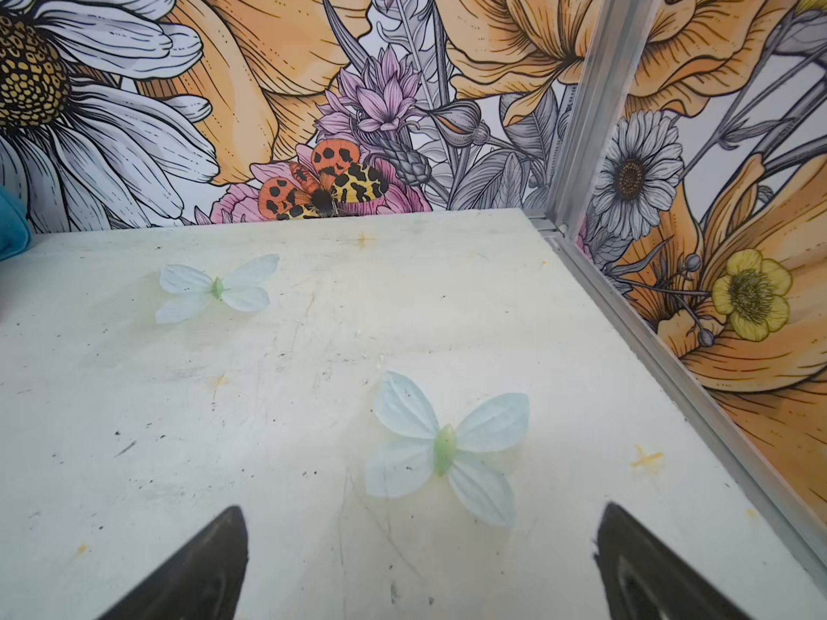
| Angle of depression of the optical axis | 41° |
